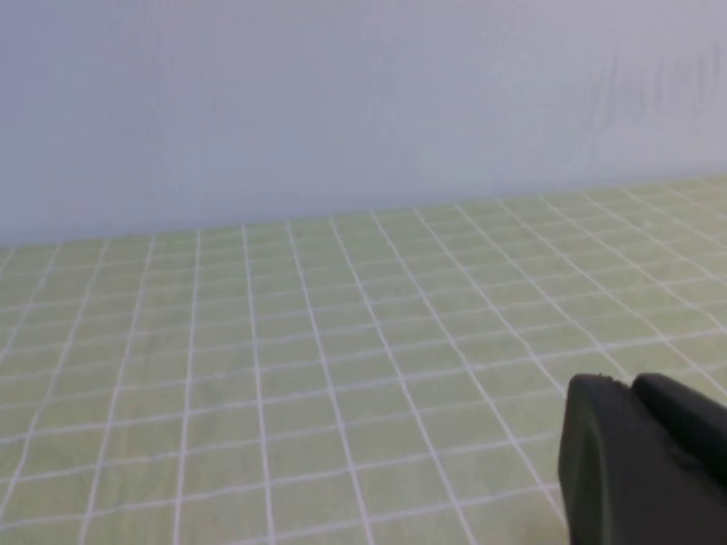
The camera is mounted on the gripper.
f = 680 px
* **which nearer pixel (468, 519) or pixel (148, 395):** pixel (468, 519)
* **pixel (596, 130) depth:** 0.774 metres
* **pixel (225, 234) → pixel (724, 348) length:** 0.489 metres
* **proximity winner pixel (327, 405) vs pixel (225, 234):** pixel (327, 405)
* **pixel (512, 86) or pixel (724, 348) farther away:** pixel (512, 86)
* **pixel (468, 519) distance from pixel (596, 130):** 0.557 metres
* **Distance (pixel (512, 86), pixel (327, 405)):** 0.453 metres
